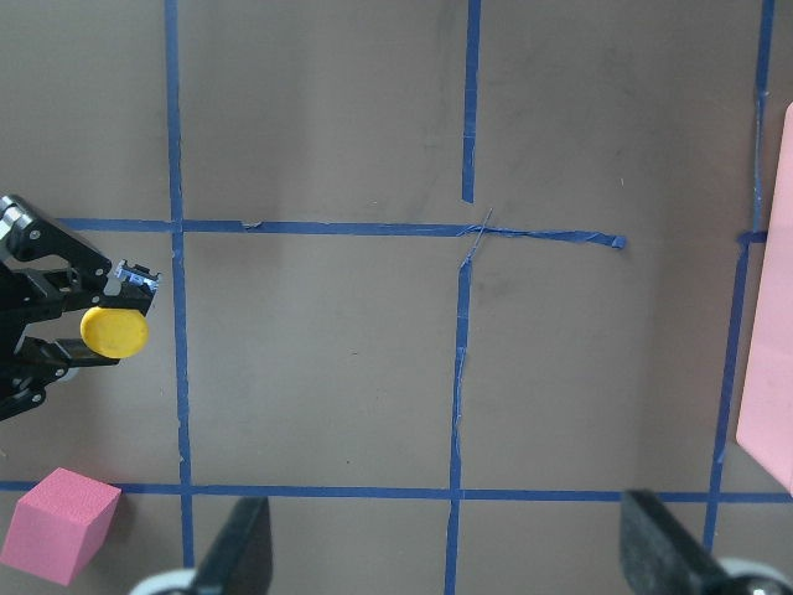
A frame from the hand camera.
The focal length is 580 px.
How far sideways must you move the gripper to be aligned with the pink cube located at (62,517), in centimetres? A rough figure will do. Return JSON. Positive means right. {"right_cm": -28}
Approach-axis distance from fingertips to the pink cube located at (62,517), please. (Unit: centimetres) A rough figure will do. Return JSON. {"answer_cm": 28}
